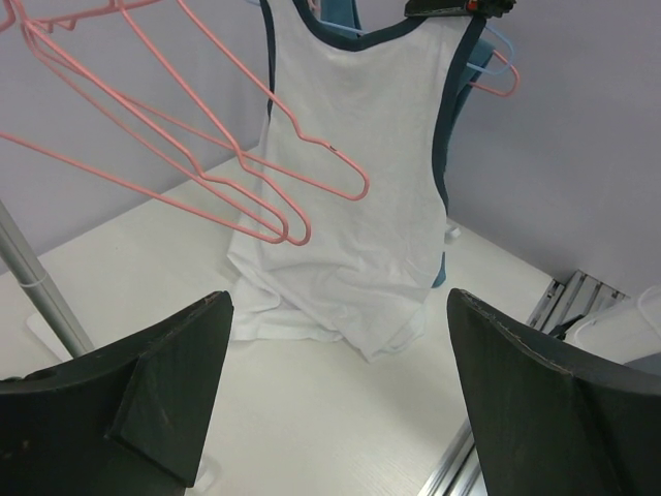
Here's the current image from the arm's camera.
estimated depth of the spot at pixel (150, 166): 79.0 centimetres
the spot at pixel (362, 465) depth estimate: 51.4 centimetres
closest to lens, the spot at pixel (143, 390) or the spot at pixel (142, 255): the spot at pixel (143, 390)
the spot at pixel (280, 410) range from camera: 55.3 centimetres
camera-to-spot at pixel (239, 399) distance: 55.9 centimetres
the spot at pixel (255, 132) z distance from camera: 96.5 centimetres
